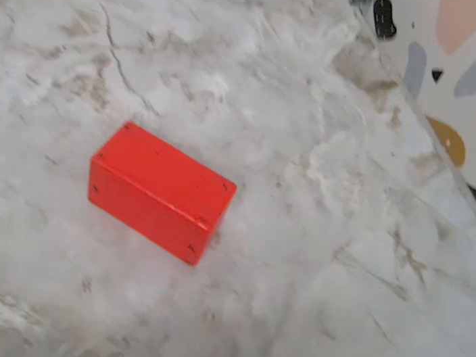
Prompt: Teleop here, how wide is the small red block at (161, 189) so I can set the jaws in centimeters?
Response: 3.9 cm

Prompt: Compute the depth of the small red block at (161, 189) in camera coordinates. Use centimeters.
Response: 18.8 cm

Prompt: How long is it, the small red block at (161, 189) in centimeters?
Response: 5.8 cm

